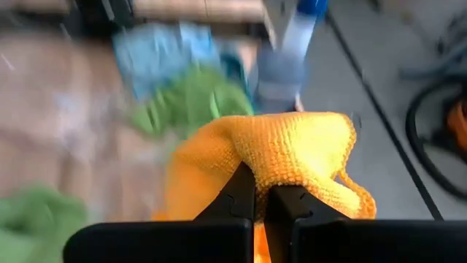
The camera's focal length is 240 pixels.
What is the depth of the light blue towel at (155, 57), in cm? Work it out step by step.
Actual size ≈ 20.2 cm
Edge pixels: (120, 71), (212, 37)
Apparent size = √((212 − 120)² + (71 − 37)²) = 98 px
Distance from the camera = focal length × actual size / apparent size = 240 × 20.2 / 98 = 49.5 cm
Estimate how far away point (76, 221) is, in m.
0.31
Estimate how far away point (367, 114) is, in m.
1.73
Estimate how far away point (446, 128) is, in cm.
173.6
